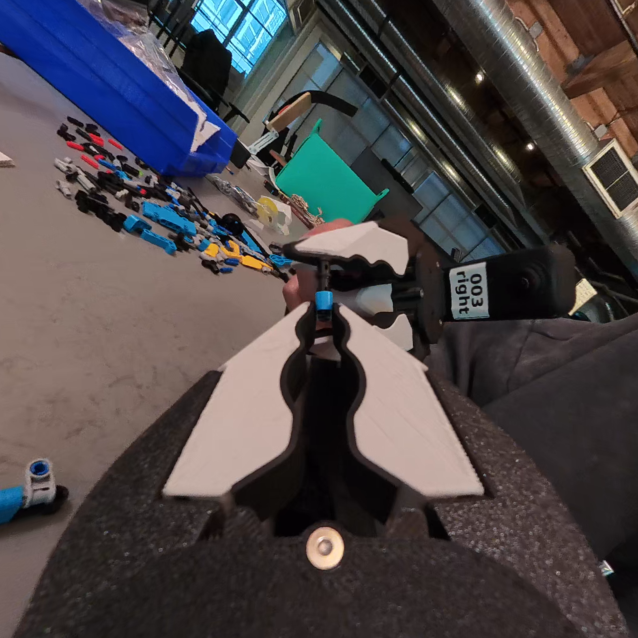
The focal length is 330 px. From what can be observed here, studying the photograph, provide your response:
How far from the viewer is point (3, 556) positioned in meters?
0.11

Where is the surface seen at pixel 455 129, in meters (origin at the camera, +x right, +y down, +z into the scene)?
(1.999, -2.722, 4.855)

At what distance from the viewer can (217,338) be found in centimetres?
28.9

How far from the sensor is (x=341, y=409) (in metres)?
0.31

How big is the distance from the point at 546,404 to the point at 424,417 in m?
0.29

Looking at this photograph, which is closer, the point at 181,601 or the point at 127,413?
the point at 181,601

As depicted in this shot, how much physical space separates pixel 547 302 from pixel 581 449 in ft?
0.52

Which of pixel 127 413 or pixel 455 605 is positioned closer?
pixel 455 605

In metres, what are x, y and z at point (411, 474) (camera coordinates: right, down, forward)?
(0.019, 0.032, 0.064)

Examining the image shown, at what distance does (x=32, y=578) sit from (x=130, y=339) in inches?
5.30

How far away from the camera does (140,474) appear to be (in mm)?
66

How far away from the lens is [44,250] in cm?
22.6

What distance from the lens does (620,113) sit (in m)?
3.46

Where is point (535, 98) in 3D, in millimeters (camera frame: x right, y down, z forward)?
(2034, -2029, 3103)

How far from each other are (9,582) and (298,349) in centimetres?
12.1

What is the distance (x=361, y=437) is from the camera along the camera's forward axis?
0.07m

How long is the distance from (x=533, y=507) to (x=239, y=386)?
71mm

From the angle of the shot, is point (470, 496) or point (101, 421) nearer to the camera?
point (470, 496)

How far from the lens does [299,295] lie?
0.25 meters

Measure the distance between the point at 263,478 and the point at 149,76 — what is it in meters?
0.54

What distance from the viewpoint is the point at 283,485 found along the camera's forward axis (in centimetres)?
6.9
